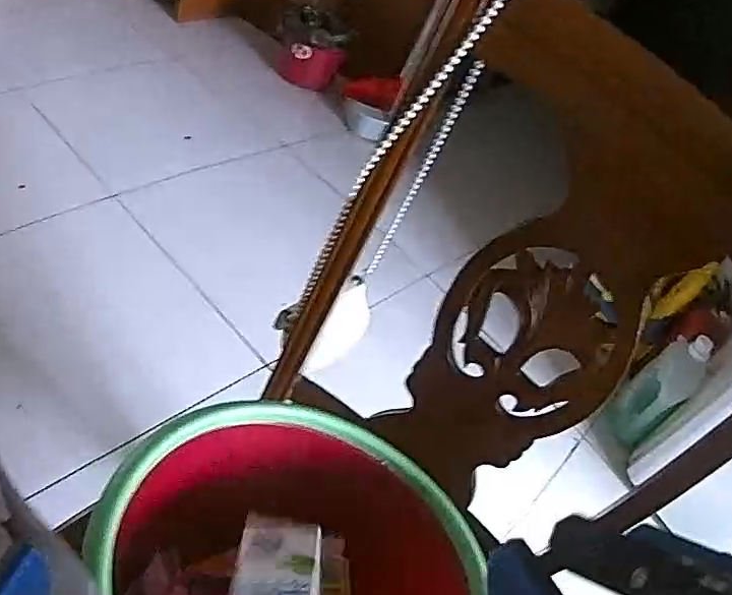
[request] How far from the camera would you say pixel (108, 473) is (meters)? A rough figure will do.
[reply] 0.97 m
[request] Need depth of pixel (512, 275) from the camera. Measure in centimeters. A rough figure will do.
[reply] 51 cm
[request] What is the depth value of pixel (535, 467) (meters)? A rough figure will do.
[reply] 1.39 m
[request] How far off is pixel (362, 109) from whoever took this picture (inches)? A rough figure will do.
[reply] 79 in
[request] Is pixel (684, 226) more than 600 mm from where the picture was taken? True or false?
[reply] false
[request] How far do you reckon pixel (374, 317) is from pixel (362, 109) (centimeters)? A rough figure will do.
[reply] 85 cm
